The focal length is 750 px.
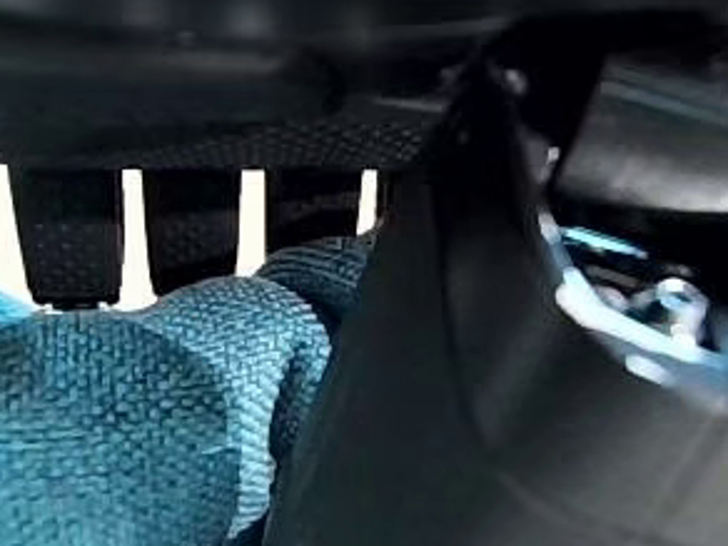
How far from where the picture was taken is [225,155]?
0.089m

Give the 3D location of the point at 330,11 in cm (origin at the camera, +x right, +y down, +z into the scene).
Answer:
(-0.3, -2.3, 6.5)

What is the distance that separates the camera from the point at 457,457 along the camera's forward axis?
0.265 ft

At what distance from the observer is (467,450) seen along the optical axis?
8.0 centimetres

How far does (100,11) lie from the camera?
0.204ft

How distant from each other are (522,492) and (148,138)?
57 mm

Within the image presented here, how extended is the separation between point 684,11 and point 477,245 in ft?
0.084

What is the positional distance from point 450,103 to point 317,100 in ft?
0.044

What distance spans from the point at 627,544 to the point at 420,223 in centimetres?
3.9

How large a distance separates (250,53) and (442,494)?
5.0 centimetres

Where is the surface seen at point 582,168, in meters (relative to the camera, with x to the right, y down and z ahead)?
(0.019, -0.009, 0.070)

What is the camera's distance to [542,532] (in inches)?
3.17

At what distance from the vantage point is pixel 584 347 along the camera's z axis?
0.067m

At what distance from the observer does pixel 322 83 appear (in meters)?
0.074

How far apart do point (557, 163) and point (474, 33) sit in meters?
0.014

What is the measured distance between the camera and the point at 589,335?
66 millimetres

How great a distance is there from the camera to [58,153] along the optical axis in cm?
8.2

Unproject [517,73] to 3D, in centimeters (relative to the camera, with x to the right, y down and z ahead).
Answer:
(1.4, -1.8, 6.9)
